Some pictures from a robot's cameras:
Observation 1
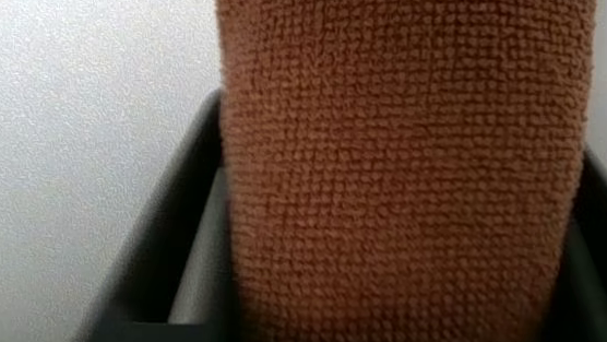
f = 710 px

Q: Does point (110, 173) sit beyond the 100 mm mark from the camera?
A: yes
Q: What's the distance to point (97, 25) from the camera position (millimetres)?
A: 139
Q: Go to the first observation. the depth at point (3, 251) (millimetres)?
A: 138
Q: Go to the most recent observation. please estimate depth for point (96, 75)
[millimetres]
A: 139
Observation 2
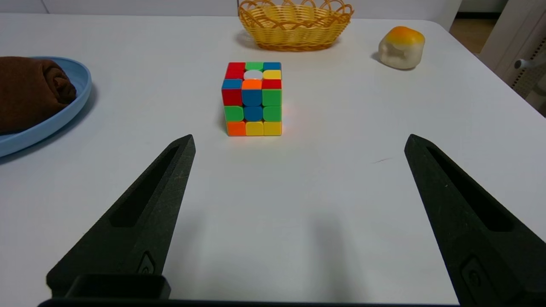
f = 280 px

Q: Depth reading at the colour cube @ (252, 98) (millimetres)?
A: 260
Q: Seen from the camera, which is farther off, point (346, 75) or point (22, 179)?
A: point (346, 75)
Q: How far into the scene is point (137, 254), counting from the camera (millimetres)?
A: 69
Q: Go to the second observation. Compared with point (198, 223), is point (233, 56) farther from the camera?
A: yes
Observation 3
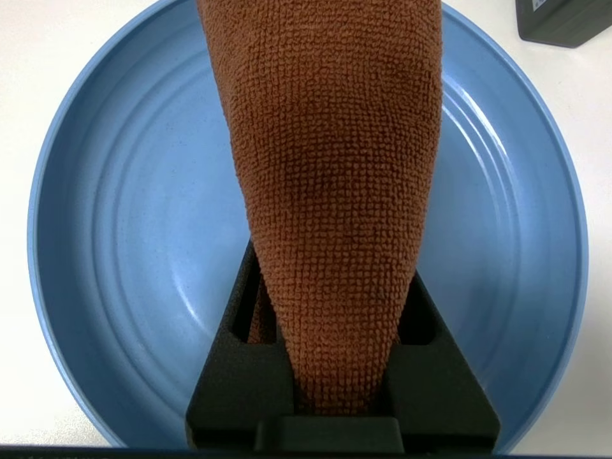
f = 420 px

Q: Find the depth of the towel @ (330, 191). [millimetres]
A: 67
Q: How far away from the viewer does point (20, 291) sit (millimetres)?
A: 148
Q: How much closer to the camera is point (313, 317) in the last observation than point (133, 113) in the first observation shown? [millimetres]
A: 71
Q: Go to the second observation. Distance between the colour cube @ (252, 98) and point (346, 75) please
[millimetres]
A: 188
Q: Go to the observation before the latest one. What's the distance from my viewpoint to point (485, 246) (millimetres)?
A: 69
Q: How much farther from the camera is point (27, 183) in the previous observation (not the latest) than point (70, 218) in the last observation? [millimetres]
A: 109
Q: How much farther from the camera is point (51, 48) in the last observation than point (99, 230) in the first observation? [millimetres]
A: 23
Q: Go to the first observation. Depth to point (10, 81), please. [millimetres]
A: 137
